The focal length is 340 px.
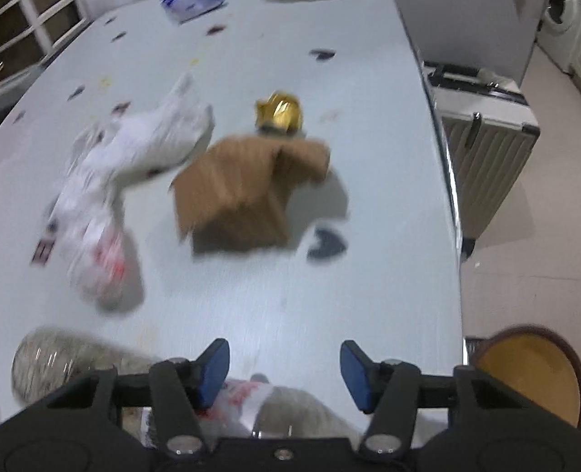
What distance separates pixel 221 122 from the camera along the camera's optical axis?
1.009ft

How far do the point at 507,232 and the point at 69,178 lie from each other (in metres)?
1.232

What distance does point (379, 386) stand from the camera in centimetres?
9.2

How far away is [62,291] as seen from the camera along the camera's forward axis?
23.1cm

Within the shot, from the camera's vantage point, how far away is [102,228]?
0.698 ft

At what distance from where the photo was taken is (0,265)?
25.8 cm

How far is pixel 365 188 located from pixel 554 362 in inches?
17.84

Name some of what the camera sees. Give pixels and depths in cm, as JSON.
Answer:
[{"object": "grey suitcase", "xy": [488, 130], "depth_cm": 59.5}, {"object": "brown paper bag", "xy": [243, 194], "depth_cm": 19.7}, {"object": "round brown stool", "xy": [528, 376], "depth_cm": 45.7}, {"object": "white plastic bag", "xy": [120, 167], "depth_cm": 26.2}, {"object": "gold wrapper", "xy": [279, 112], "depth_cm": 26.5}]

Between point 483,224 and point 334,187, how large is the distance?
824 mm

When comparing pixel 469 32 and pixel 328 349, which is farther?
pixel 469 32

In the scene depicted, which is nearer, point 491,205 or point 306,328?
point 306,328

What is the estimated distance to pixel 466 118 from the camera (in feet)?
1.939

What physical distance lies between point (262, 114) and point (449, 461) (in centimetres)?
28.2

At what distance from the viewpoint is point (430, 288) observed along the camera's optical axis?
20.1cm

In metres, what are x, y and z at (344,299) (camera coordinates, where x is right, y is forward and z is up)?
(0.033, 0.204, -0.039)

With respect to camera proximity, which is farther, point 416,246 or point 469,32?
point 469,32

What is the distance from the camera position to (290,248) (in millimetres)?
228

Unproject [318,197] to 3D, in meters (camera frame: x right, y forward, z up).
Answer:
(0.020, 0.247, 0.029)
